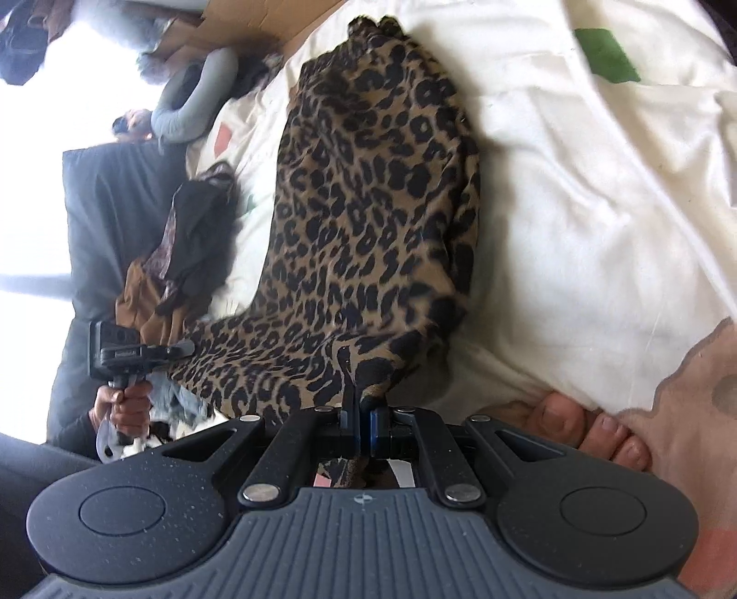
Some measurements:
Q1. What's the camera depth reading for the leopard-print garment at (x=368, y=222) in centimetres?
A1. 23.0 centimetres

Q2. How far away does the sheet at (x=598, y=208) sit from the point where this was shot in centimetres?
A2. 12.4 centimetres

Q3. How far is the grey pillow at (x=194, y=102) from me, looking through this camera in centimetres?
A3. 60.3 centimetres

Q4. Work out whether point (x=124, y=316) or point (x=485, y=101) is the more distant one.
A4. point (x=124, y=316)

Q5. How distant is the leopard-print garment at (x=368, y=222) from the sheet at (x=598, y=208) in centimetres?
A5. 14.9 centimetres

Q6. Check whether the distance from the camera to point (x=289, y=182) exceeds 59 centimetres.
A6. no

